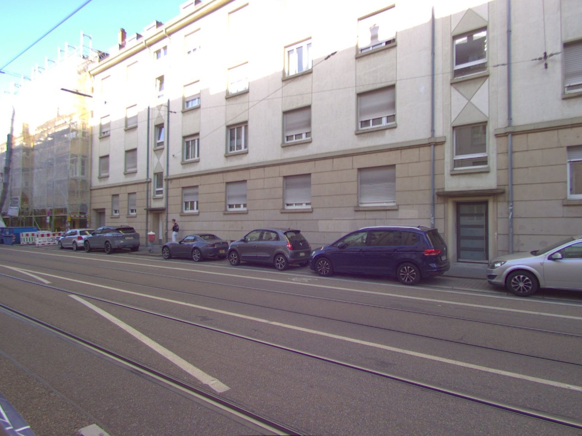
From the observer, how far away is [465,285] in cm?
1022

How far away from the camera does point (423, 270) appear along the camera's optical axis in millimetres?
10188

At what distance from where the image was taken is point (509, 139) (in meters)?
12.3

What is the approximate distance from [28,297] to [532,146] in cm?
1460

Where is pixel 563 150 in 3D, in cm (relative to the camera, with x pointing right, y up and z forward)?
(850, 204, 1158)

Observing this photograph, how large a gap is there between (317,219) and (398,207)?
12.6 ft

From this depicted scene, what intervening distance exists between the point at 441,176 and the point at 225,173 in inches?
463

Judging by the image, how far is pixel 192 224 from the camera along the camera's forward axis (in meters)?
22.4

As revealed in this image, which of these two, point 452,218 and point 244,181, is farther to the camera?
point 244,181

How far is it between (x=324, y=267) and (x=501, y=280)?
498 centimetres

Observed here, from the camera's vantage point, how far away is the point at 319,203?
1686cm

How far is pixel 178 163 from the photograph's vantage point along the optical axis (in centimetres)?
2348

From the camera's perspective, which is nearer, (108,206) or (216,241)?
(216,241)

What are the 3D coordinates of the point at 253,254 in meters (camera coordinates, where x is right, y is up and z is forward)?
(-1.47, -1.41, 14.28)

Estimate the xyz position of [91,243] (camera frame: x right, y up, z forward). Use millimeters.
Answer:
(-12439, -1538, 22258)

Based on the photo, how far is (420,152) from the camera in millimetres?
14186

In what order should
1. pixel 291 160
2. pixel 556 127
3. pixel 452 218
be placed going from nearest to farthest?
1. pixel 556 127
2. pixel 452 218
3. pixel 291 160

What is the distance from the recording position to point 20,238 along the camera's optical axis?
29729mm

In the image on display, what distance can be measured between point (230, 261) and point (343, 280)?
18.4 ft

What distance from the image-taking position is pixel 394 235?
35.3 ft

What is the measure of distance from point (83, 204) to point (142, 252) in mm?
13419

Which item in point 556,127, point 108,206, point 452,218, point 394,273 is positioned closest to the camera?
point 394,273

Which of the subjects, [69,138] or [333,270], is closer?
[333,270]
